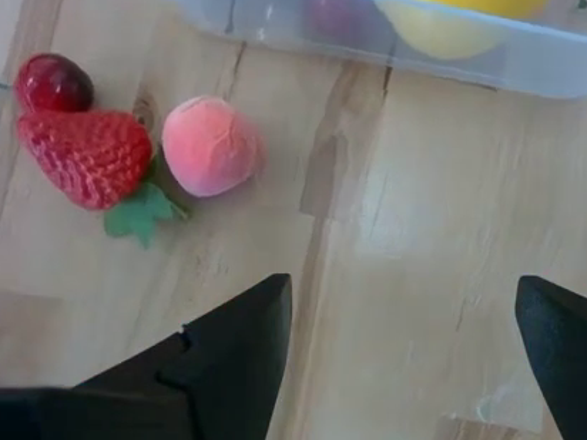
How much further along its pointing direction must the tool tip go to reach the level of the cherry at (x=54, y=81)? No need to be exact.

0.05 metres

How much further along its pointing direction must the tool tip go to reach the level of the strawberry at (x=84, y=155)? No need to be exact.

0.03 metres

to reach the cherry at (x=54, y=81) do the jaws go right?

no

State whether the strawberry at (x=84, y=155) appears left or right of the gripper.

left

